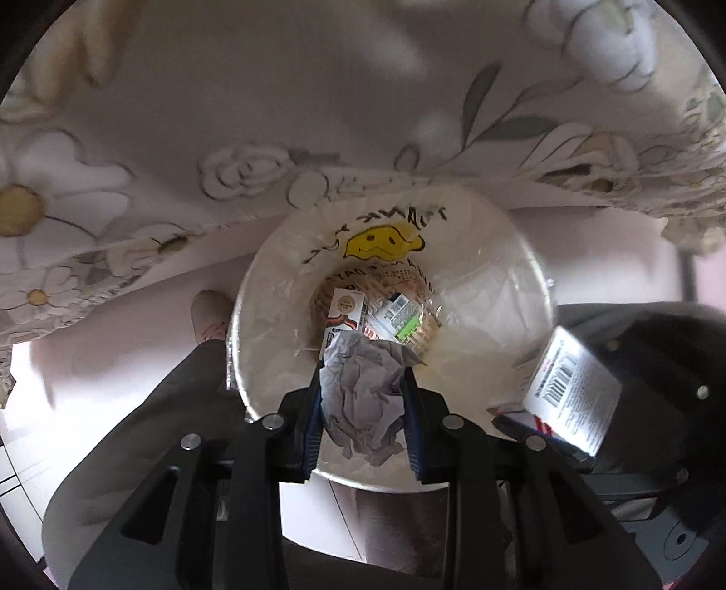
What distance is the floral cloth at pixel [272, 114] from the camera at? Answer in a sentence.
The floral cloth at pixel [272, 114] sits 4.7 cm from the camera.

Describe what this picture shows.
A black gripper holds a crumpled piece of grey paper over a round white bin with some packaging inside, with a floral cloth hanging across the top of the view.

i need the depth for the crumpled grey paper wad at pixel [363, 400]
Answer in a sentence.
The distance from the camera to the crumpled grey paper wad at pixel [363, 400] is 9.0 cm.

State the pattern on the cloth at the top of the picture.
Flowers and leaves

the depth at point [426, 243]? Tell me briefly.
The camera sees point [426, 243] at a depth of 30.9 cm.

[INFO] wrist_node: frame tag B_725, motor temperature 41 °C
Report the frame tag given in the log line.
The frame tag is B_725.

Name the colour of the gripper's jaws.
Black

